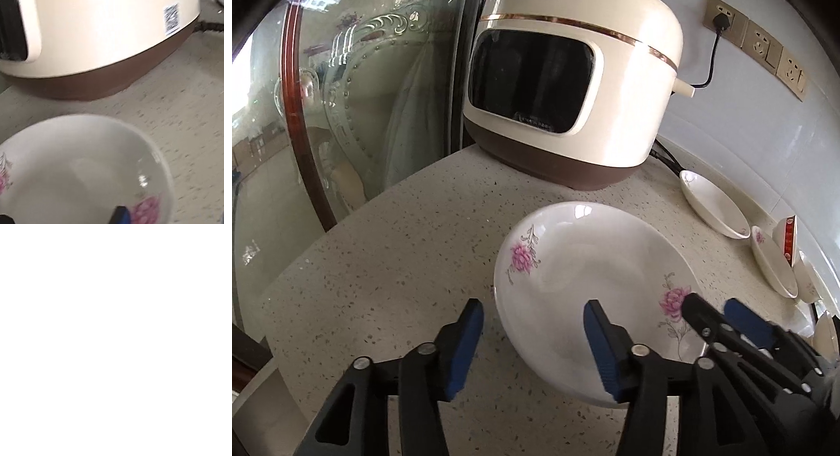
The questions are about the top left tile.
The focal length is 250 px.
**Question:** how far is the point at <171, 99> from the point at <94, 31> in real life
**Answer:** Roughly 10 centimetres in a straight line.

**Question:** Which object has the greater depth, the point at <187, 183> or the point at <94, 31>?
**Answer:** The point at <94, 31>, it's more distant.

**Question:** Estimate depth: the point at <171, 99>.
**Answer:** It's about 23 centimetres away.

